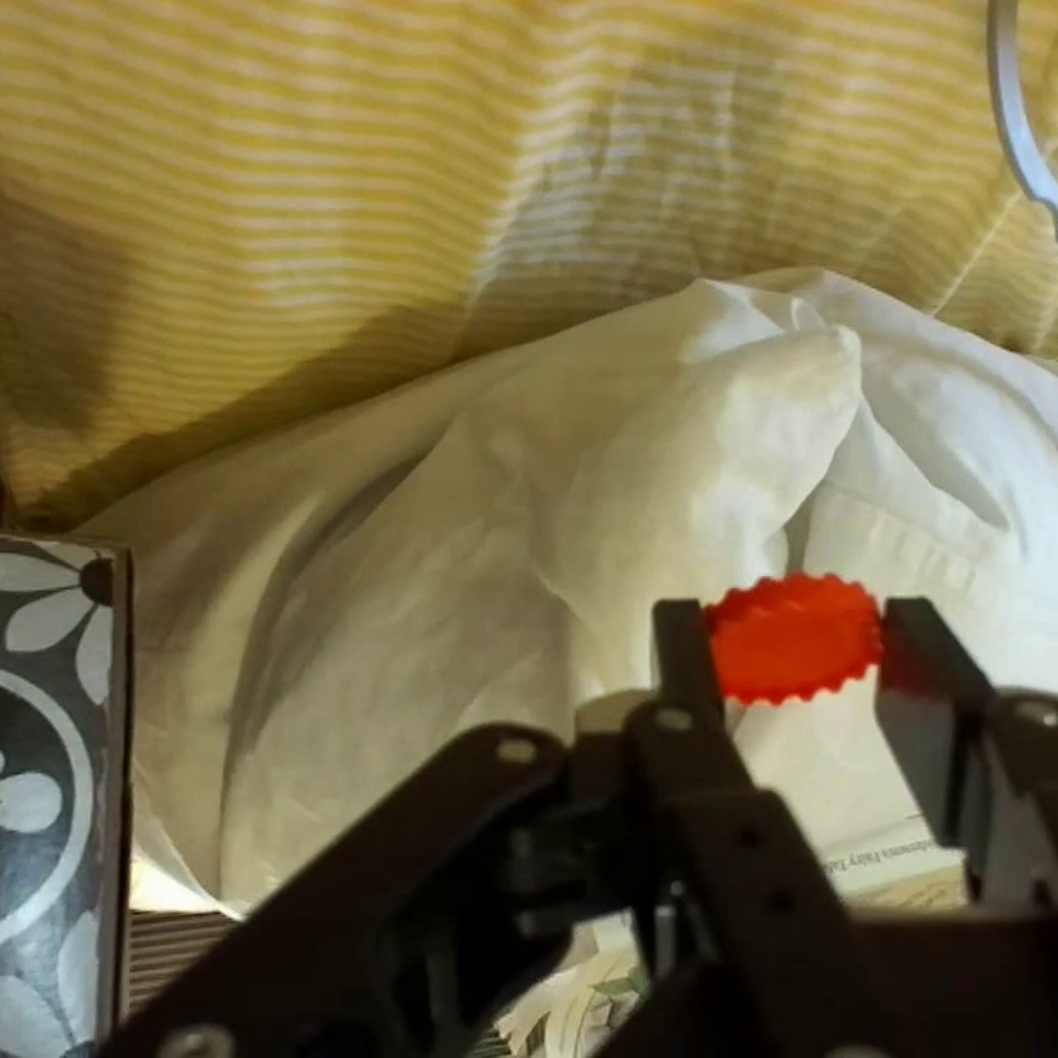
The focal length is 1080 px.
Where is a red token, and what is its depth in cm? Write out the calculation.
Location: (792, 626)
Edges: (785, 577), (805, 699)
Span in the image = sqrt((805 - 785)^2 + (699 - 577)^2) = 124 px
Actual span ≈ 1.9 cm
Depth = focal length * actual span / span in the image = 1080 * 1.9 / 124 = 16.5 cm
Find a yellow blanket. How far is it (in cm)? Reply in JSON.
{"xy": [269, 200], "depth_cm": 30.5}
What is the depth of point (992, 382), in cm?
35.2
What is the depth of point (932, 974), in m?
0.09
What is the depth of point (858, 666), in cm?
16.9
